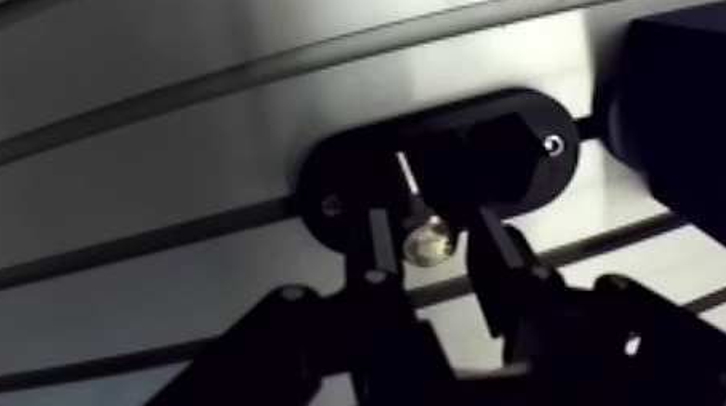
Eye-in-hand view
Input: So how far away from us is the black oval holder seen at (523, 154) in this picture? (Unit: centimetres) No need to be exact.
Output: 21
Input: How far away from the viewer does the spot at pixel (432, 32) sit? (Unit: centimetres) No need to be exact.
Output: 21
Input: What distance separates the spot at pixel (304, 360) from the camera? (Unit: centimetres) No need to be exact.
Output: 13
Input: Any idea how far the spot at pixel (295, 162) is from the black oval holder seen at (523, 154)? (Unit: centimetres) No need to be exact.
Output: 8
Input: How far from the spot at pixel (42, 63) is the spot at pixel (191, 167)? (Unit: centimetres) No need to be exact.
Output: 7
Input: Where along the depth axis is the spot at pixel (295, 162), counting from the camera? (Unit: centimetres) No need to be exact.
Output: 22
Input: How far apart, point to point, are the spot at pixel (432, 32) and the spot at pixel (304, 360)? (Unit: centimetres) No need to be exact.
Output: 13
